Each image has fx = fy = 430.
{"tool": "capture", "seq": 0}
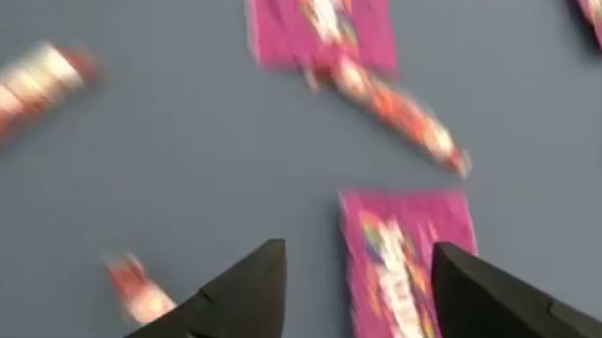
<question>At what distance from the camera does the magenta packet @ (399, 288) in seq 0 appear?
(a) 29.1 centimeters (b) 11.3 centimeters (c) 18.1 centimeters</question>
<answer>c</answer>
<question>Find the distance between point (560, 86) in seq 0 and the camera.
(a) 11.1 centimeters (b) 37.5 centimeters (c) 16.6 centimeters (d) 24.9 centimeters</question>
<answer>d</answer>
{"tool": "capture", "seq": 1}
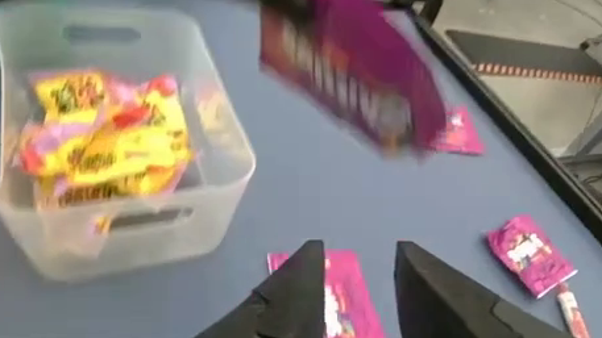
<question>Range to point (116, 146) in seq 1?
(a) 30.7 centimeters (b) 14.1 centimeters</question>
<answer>a</answer>
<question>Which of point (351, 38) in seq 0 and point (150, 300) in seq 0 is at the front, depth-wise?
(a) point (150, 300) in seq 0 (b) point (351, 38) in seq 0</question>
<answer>a</answer>
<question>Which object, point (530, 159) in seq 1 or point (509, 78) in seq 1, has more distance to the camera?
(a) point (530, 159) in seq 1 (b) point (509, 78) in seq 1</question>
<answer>b</answer>
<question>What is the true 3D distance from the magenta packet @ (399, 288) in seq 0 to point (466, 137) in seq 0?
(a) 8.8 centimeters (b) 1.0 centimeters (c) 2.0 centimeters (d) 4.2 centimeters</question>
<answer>a</answer>
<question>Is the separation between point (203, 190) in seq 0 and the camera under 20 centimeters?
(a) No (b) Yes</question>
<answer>b</answer>
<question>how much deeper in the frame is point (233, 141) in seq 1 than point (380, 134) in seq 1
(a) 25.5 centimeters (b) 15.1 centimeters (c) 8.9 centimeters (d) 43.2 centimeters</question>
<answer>b</answer>
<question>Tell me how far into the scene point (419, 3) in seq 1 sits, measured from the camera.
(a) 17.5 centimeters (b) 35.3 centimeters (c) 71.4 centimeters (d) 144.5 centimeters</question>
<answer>c</answer>
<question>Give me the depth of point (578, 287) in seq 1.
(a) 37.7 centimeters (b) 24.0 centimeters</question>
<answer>a</answer>
